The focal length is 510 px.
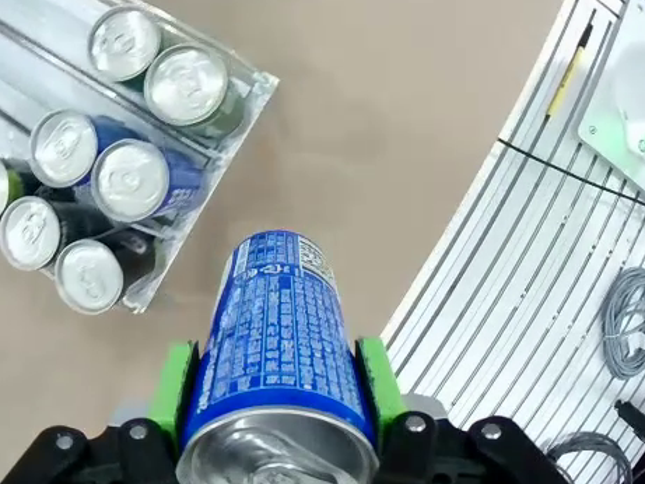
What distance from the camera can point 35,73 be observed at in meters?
0.42

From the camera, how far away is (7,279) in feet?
1.46

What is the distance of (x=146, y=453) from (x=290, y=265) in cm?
9.4

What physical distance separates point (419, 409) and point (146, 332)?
15.27 inches

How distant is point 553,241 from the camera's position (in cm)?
59.7

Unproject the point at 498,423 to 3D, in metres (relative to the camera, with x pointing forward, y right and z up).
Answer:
(0.106, 0.041, -0.041)

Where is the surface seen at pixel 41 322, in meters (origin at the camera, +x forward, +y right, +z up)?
(0.450, -0.282, -0.086)

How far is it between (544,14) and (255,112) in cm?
30.7

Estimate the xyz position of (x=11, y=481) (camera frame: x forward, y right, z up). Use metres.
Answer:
(0.081, -0.062, -0.051)

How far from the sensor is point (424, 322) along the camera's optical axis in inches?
23.64

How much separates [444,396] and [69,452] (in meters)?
0.58

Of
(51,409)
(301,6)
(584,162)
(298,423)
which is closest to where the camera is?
(298,423)

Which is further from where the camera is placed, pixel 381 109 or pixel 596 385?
pixel 596 385

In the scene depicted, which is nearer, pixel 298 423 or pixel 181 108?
pixel 298 423

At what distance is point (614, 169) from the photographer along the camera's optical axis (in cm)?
59.1

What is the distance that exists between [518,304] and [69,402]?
53.6cm

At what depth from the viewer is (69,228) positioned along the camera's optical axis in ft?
1.08

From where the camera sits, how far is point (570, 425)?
63.2 centimetres

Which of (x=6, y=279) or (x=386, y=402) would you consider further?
(x=6, y=279)

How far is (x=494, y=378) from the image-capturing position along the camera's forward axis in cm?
61.5

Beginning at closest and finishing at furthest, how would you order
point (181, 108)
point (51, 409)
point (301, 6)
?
point (181, 108) → point (301, 6) → point (51, 409)

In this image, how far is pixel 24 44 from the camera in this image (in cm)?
41.3

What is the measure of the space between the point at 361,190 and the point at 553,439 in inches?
18.94
